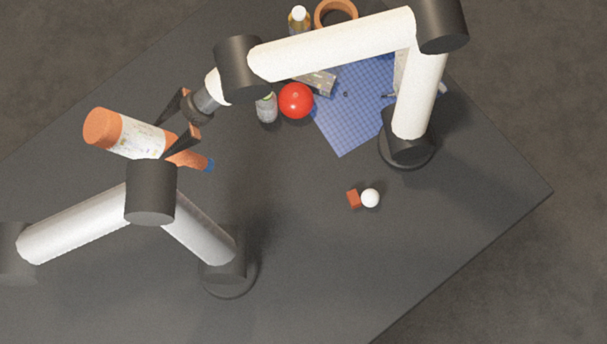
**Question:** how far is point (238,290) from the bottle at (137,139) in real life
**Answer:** 0.48 meters

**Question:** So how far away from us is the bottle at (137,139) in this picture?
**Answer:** 3.98 meters

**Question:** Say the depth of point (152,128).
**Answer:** 4.02 meters

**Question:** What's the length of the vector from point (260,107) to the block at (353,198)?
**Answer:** 0.28 meters

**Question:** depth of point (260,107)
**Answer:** 4.35 meters

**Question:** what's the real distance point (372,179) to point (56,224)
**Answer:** 0.84 meters

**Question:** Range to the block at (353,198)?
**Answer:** 4.35 meters

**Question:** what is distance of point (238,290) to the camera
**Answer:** 4.29 meters

